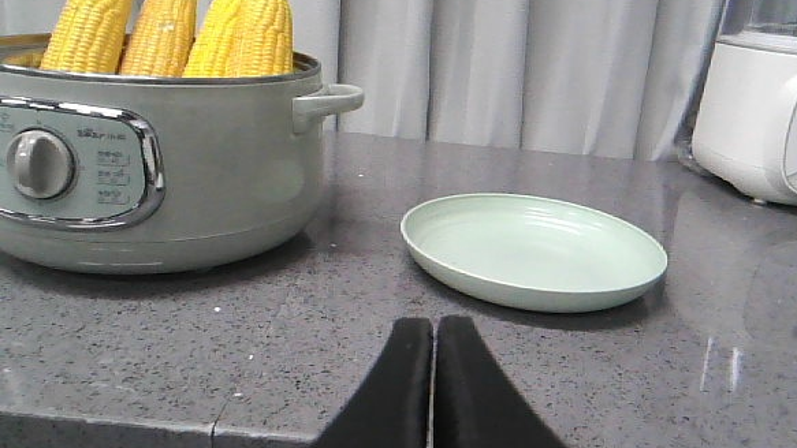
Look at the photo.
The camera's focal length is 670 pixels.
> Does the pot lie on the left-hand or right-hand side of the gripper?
Left.
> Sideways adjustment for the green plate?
Right 64 mm.
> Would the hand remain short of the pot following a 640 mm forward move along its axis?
No.
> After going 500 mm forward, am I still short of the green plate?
No.
